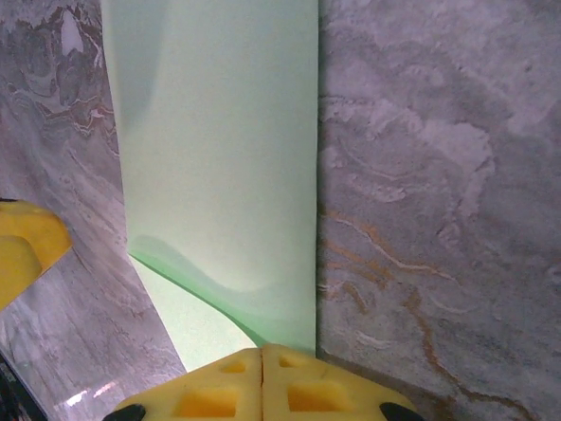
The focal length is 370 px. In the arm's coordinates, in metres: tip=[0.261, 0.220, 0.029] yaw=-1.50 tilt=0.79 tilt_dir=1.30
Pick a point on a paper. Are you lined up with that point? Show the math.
Paper: at (212, 74)
Going straight down, the gripper lands at: (297, 342)
Offset right in the picture ≈ -0.029 m
Offset up in the picture ≈ 0.074 m
Picture right, in the arm's axes = (cos(yaw), sin(yaw)) = (cos(-1.50), sin(-1.50)) = (0.071, -0.997)
Picture up, in the arm's axes = (-sin(yaw), cos(yaw)) = (0.997, 0.071)
Move = offset right × picture right + offset up × picture up = -0.029 × (0.071, -0.997) + 0.074 × (0.997, 0.071) = (0.072, 0.034) m
New position = tip + move = (0.261, 0.220) + (0.072, 0.034) = (0.333, 0.254) m
Distance to move = √(0.072² + 0.034²) = 0.080 m
Lined up (within 0.02 m)? 0.080 ≥ 0.02, so no
